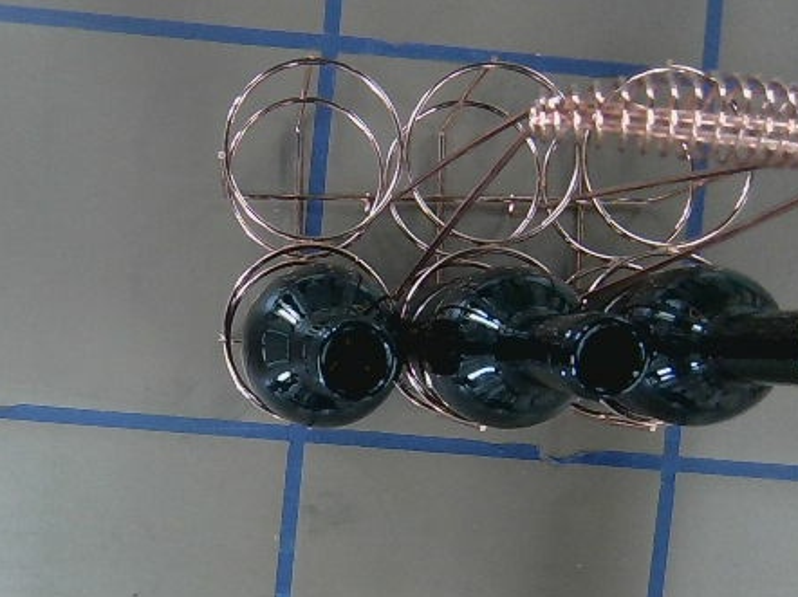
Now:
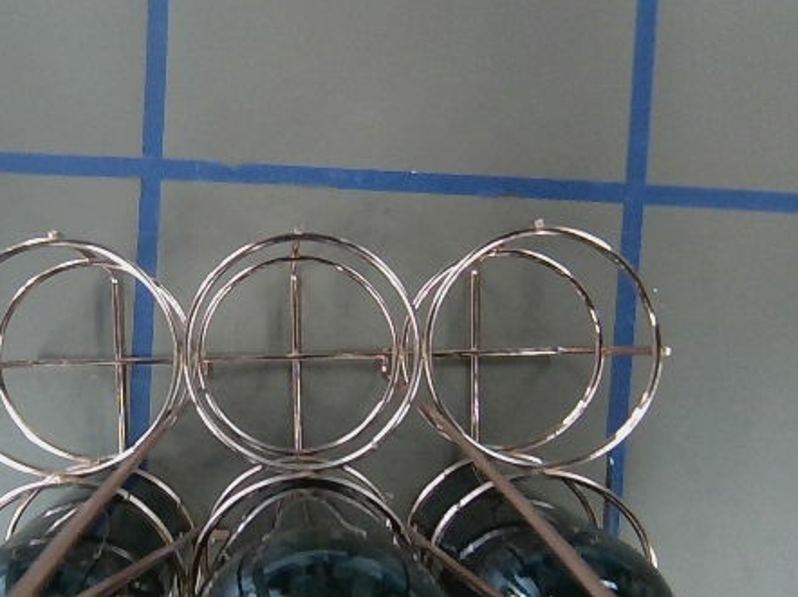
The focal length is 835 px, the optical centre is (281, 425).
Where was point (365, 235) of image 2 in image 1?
[498, 103]
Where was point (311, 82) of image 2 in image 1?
out of view
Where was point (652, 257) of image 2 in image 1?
hidden
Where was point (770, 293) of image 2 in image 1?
out of view
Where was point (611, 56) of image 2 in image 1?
out of view
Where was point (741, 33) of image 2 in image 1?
out of view
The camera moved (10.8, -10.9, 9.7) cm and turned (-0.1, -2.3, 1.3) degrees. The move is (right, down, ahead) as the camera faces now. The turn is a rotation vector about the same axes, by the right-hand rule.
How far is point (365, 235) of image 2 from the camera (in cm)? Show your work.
Match in image 1: (498, 103)
Lens distortion: small
Corrected for the turn = (498, 103) rotated by (0.1, 2.3, -1.3) degrees = (527, 92)
Disparity in x = 527 - 365 = 162 px
Pixels from centre = 527 - 281 = 246 px
Depth = (focal length * move right - pixels from centre * move ahead) / disparity = (835 * 10.8 - 246 * 9.7) / 162 = (9018 - 2386.2) / 162 = 6631.8 / 162 = 40.9 cm
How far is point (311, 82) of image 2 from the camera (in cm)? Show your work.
Match in image 1: out of view, so can't triangulate
Depth ~ 40.4 cm
